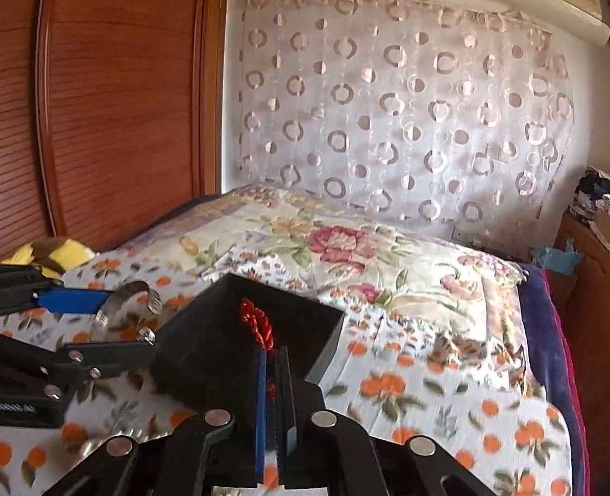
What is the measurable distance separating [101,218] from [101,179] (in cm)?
13.7

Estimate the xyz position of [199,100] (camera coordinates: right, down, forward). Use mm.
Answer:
(-439, -652, 1209)

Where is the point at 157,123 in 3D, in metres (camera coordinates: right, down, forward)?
(-0.547, -0.492, 1.043)

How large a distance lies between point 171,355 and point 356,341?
0.187 metres

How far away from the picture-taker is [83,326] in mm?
287

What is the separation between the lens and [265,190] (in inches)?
58.31

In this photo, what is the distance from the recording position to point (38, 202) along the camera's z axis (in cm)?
67.6

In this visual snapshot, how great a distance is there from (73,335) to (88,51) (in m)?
0.897

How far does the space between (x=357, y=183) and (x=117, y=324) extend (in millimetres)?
1944

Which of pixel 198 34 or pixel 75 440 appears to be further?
pixel 198 34

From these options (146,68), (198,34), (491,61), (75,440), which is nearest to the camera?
(75,440)

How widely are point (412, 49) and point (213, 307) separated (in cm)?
198.1

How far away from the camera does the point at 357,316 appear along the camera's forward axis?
2.587ft

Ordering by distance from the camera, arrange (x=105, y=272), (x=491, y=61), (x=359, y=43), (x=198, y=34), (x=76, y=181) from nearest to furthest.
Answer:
1. (x=105, y=272)
2. (x=76, y=181)
3. (x=198, y=34)
4. (x=491, y=61)
5. (x=359, y=43)

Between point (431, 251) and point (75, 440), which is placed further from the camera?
point (431, 251)

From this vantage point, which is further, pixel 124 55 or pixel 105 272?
pixel 124 55

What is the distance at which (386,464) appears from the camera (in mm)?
64

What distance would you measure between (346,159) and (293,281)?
136.4cm

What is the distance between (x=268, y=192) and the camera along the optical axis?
4.810ft

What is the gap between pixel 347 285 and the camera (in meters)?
0.909

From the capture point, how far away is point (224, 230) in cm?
109.1

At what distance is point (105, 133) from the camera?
0.832 metres

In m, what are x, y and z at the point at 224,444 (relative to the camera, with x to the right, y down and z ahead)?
(-0.020, 0.050, 0.067)
